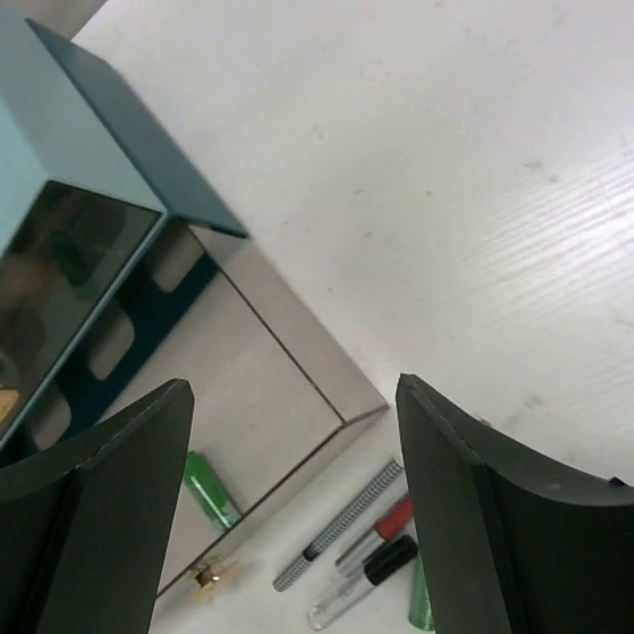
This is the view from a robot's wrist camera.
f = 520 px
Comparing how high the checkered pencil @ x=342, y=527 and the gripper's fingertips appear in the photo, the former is lower.
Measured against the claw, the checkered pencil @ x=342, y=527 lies right.
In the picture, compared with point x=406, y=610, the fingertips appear higher.
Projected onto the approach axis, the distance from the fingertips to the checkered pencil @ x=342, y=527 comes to 3.1cm.
